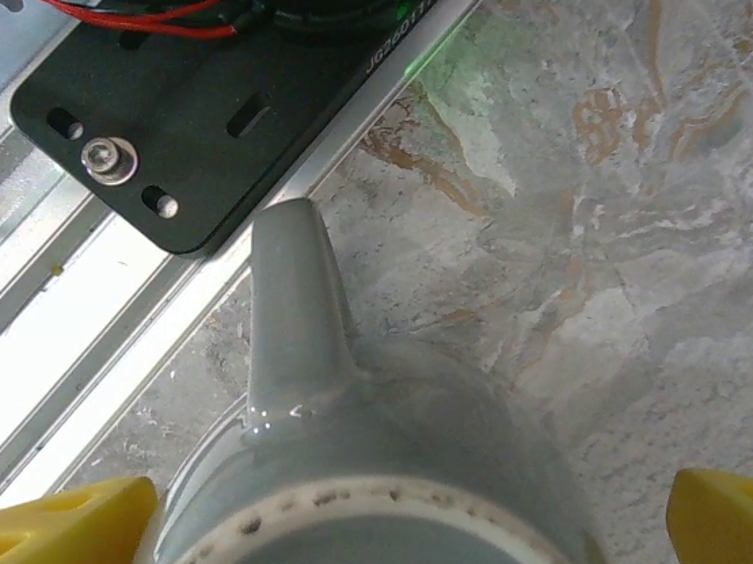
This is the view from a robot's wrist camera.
How far forward of the tool tip is the black mounting plate at 178,122, along the tool axis? About 87mm, forward only.
If the gripper were to line up with the black mounting plate at 178,122, would it shift left or right? Left, judging by the image.
